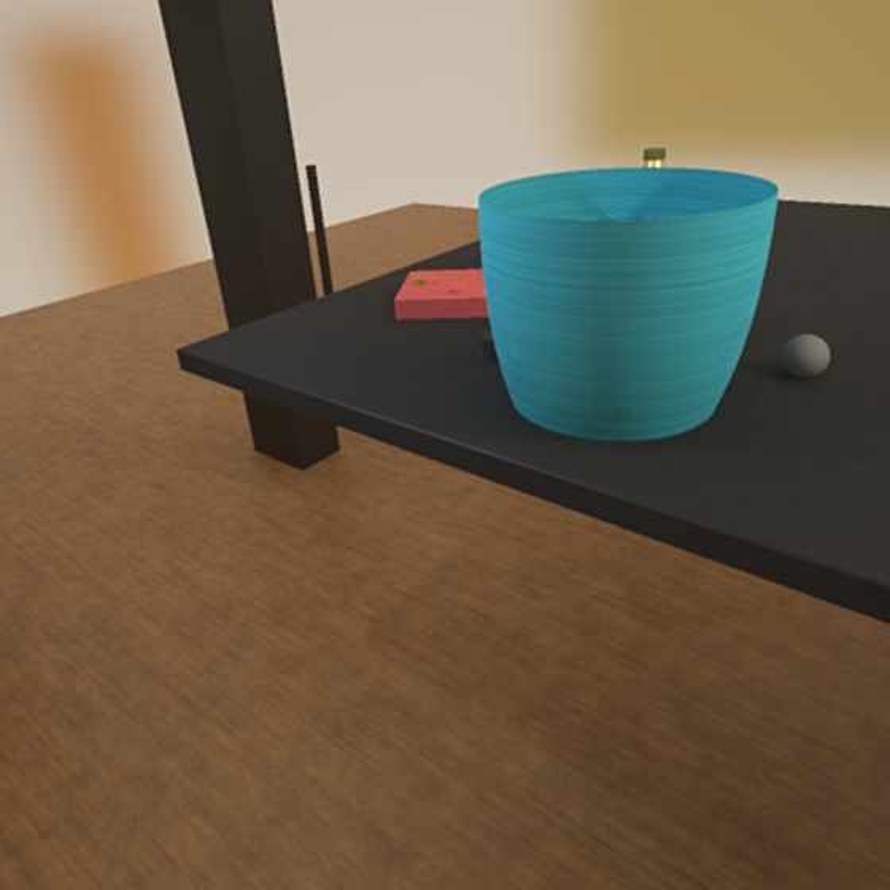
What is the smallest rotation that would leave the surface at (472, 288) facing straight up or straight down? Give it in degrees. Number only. 0
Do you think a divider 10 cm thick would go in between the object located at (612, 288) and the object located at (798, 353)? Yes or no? no
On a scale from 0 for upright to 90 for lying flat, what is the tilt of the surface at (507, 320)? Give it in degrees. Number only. 7
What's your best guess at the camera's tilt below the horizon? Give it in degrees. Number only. 29
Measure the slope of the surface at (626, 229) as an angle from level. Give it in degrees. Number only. 90
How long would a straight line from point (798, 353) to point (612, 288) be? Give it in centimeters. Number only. 27
